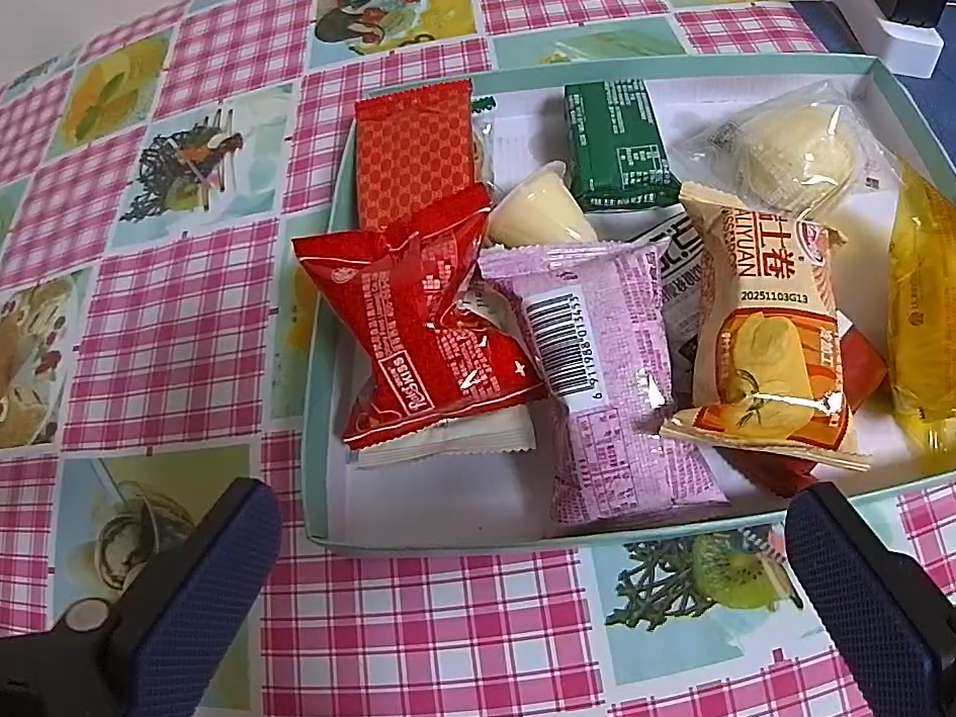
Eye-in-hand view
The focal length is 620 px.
[request] If a hand at the photo's centre reaches for the shallow teal box near (318, 400), does it go right or left?
[reply] Left.
[request] Would panning the wrist camera slightly left bring the shallow teal box near (318, 400) nearer the image centre?
[reply] Yes.
[request] If the robot visits the red pouch first and then the yellow packet near (938, 299), which way does it travel between them, left or right?
[reply] Right.
[request] Which of the orange-yellow packet near (771, 340) or the flat red packet near (414, 153) would a wiper moving downward from the image's top border reach sooner?
[reply] The flat red packet.
[request] Seen from the camera, does reaching the yellow packet near (938, 299) from its left put the hand between the pink packet near (604, 370) and the yellow packet near (938, 299)?
[reply] Yes.
[request] If a strip of tape covers one side edge of the picture far enough to hide the orange-yellow packet near (771, 340) but not the green packet near (616, 148), which edge is it on: left or right?
[reply] Right.
